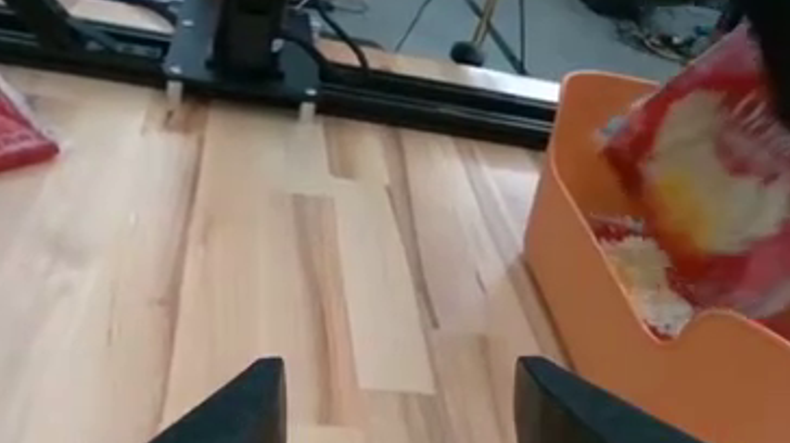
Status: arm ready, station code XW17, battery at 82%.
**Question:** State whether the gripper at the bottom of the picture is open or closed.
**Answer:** It is open.

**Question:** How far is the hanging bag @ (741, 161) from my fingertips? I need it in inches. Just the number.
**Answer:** 13.9

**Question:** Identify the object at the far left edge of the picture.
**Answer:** It is part of a red packet or bag lying on the wooden surface.

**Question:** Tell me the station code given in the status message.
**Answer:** The station code is XW17.

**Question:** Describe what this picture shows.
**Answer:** Two dark gripper fingers are over a light wooden surface, with an orange container holding packets on the right and black equipment at the back.

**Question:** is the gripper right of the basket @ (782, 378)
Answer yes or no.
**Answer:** no

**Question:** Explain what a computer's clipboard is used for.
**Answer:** It temporarily holds copied or cut data so that it can be pasted somewhere else.

